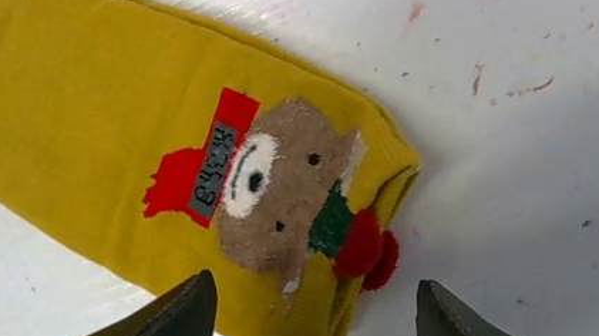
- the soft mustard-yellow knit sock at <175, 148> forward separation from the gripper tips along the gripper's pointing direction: 4.4 cm.
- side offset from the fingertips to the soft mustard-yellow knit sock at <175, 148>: Left: 4.4 cm.
